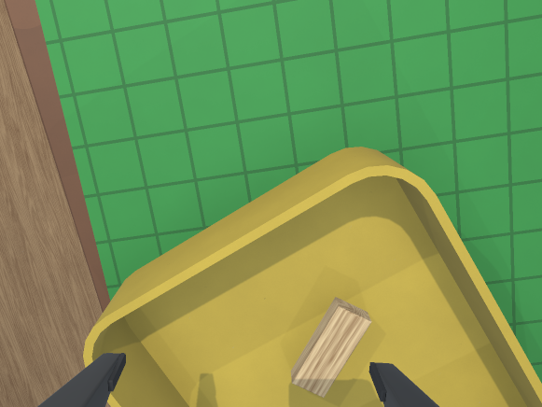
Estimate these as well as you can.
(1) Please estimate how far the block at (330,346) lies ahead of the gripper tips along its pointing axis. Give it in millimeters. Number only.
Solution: 125
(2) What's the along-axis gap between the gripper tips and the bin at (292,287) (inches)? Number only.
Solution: 5.5
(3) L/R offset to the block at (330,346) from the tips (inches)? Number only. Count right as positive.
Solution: 2.1
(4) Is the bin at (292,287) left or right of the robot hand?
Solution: right
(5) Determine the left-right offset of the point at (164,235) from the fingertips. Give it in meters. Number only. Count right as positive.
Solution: -0.059
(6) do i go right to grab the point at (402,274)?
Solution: Yes
